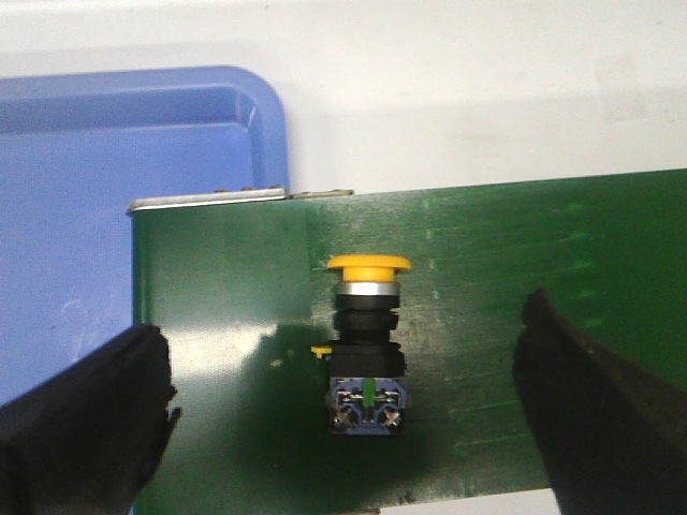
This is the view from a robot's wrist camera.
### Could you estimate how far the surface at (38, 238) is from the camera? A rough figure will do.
It's 32 cm away.

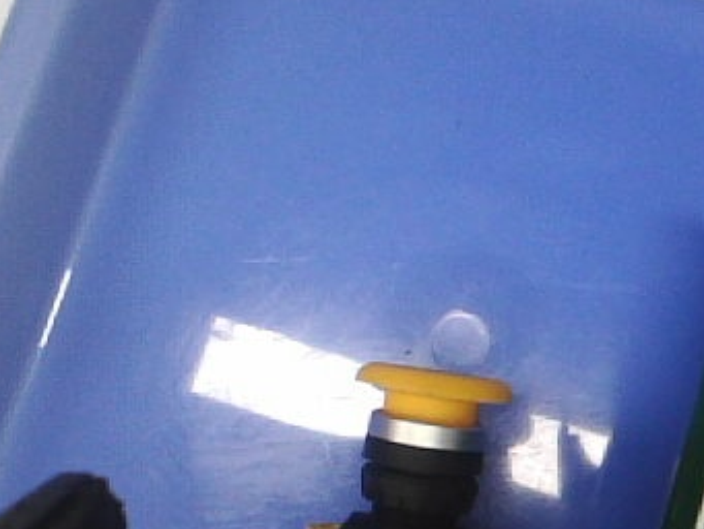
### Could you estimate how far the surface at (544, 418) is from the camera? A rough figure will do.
It's 26 cm away.

